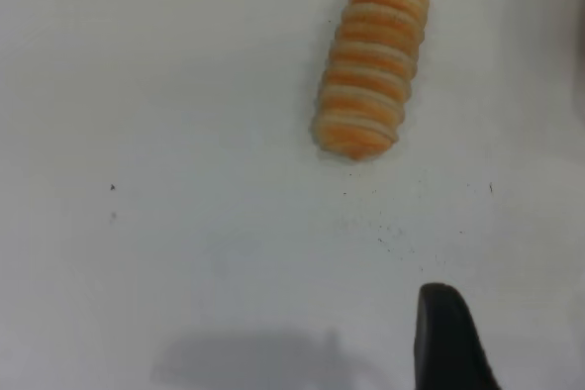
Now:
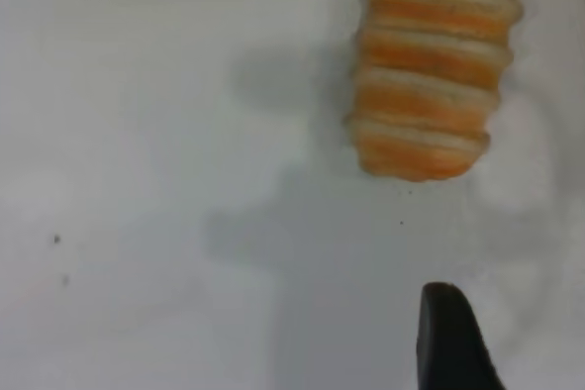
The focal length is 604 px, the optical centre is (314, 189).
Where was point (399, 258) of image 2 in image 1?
[342, 216]
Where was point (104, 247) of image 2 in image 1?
[140, 196]
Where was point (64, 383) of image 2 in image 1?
[92, 292]
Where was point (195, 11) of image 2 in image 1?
[223, 58]
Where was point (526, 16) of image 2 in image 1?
[421, 79]
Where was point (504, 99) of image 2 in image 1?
[409, 124]
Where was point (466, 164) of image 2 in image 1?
[385, 144]
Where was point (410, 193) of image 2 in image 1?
[350, 175]
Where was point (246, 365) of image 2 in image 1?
[231, 285]
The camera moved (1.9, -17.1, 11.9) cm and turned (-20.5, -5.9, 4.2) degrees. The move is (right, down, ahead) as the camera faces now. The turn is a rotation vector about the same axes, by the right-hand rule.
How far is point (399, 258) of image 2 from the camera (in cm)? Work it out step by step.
In image 1: (342, 216)
Lens distortion: small
With the camera's turn undone = (342, 216) rotated by (20.5, 5.9, -4.2) degrees = (402, -12)
Shift in y = -12 − 258 = -270 px
Pixels from centre = -12 − 189 = -201 px
Depth = (focal length × move down − pixels from centre × move ahead) / shift = (604 × (-17.1) − (-201) × 11.9) / (-270) = (-10328.4 − (-2391.9)) / (-270) = -7936.5 / (-270) = 29.4 cm
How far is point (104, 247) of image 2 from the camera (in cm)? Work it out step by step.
In image 1: (140, 196)
Lens distortion: small
With the camera's turn undone = (140, 196) rotated by (20.5, 5.9, -4.2) degrees = (191, -15)
Shift in y = -15 − 247 = -262 px
Pixels from centre = -15 − 189 = -204 px
Depth = (focal length × move down − pixels from centre × move ahead) / shift = (604 × (-17.1) − (-204) × 11.9) / (-262) = (-10328.4 − (-2427.6)) / (-262) = -7900.8 / (-262) = 30.2 cm
